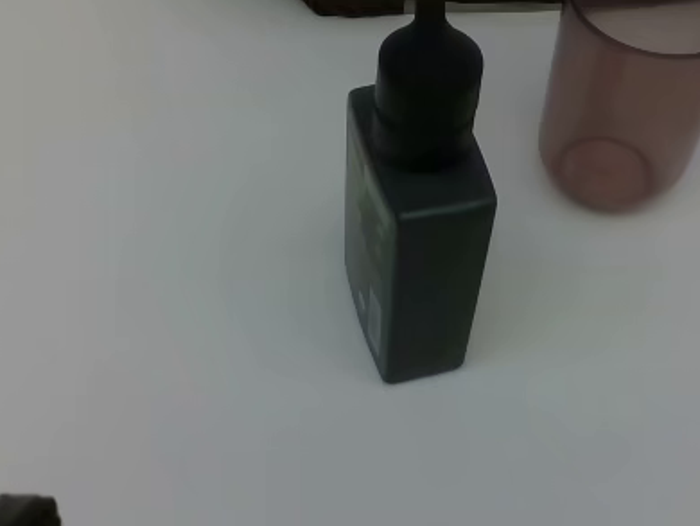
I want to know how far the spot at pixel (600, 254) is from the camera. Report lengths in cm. 45.2
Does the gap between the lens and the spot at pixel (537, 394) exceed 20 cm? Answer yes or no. Yes
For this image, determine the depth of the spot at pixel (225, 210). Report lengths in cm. 46.1
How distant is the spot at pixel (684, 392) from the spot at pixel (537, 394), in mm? 57
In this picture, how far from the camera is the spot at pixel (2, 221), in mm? 455
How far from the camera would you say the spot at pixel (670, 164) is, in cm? 43.9
